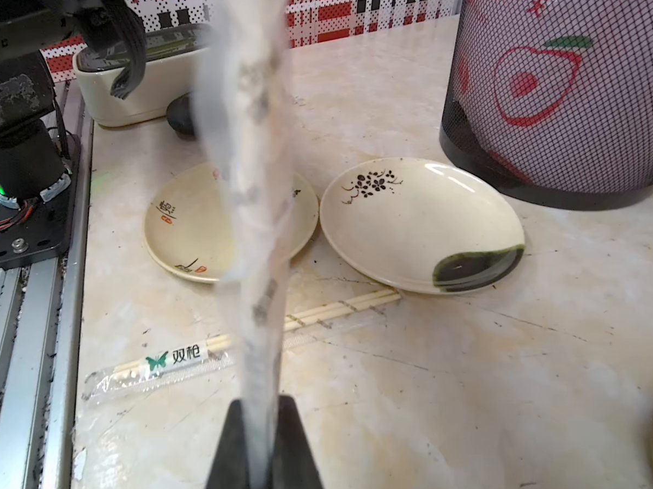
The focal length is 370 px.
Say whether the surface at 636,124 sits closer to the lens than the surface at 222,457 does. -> no
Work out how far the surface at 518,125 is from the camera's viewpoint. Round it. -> 0.33 m
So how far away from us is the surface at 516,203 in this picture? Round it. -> 0.36 m
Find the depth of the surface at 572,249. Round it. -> 0.33 m
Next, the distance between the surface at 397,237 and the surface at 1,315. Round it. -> 0.31 m
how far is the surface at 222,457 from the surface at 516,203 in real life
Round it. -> 0.35 m
